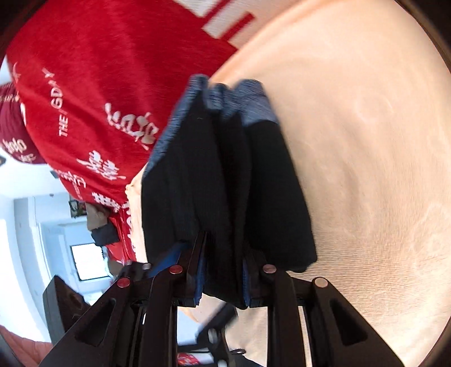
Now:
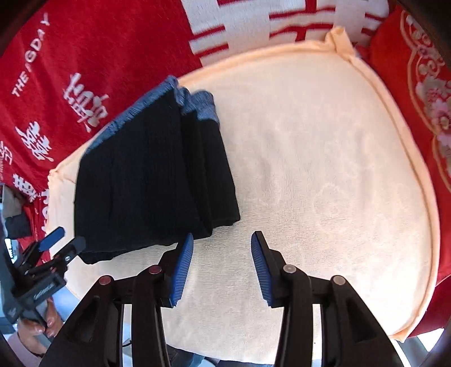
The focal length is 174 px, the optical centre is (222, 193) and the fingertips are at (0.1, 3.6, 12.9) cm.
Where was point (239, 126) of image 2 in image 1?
[306, 117]
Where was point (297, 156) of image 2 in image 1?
[393, 158]
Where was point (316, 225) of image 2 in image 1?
[412, 267]
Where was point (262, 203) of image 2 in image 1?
[348, 236]
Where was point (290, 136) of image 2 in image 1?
[378, 125]
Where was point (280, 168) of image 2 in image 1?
[371, 180]
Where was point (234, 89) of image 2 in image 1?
[287, 66]
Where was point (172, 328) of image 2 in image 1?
[241, 345]
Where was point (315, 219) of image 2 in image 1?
[413, 259]
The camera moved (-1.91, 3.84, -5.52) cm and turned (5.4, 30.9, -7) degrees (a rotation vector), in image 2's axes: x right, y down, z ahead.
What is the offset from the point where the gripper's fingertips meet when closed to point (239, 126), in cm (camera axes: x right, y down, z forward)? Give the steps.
Same point in image 1: (306, 117)
Lens distortion: too large to triangulate
Depth ≈ 21.1 cm
Right of the camera ≈ 2.2 cm
Down from the camera ≈ -8.6 cm
Offset = (right, down, depth) − fingertips = (2.2, -8.6, 21.1) − (0.1, 3.6, 12.9) = (2.1, -12.2, 8.2) cm
If I closed now, would that point be between the fingertips? no
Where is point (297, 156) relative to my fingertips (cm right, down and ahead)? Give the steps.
Same point in image 1: (393, 158)
Lens distortion: large, but it mostly cancels out here
Corrected for the turn = (393, 158) rotated by (-5.4, -30.9, 7) degrees = (265, 193)
Shift in y = 193 − 156 = 37 px
Pixels from centre = 193 − 193 = 0 px
Depth = (focal length × move down − pixels from centre × move ahead) / shift = (174 × 3.84 − 0 × (-5.52)) / 37 = (668.16 − 0) / 37 = 668.16 / 37 = 18.1 cm
Right of the camera ≈ 8.6 cm
Down from the camera ≈ -4.1 cm
Offset = (right, down, depth) − fingertips = (8.6, -4.1, 18.1) − (0.1, 3.6, 12.9) = (8.5, -7.7, 5.2) cm
If I closed now, would that point be between the fingertips? no
